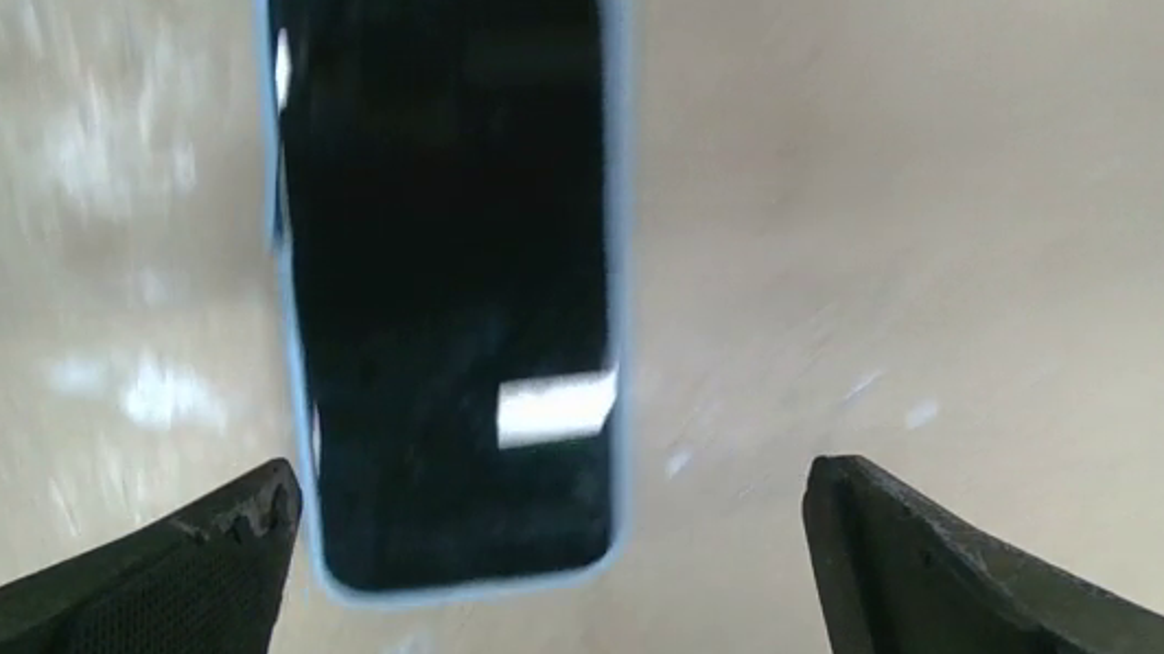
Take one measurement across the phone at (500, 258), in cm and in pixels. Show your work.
Actual span ~ 7.5 cm
Edge pixels: (276, 258), (626, 258)
Apparent span = 626 - 276 = 350 px
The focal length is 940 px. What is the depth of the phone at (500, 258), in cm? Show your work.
Distance from the camera = focal length * actual span / apparent span = 940 * 7.5 / 350 = 20.1 cm
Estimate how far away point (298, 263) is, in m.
0.195
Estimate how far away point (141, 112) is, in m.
0.188
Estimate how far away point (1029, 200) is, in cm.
24.4
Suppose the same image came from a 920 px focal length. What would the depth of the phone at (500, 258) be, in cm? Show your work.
Distance from the camera = focal length * actual span / apparent span = 920 * 7.5 / 350 = 19.7 cm
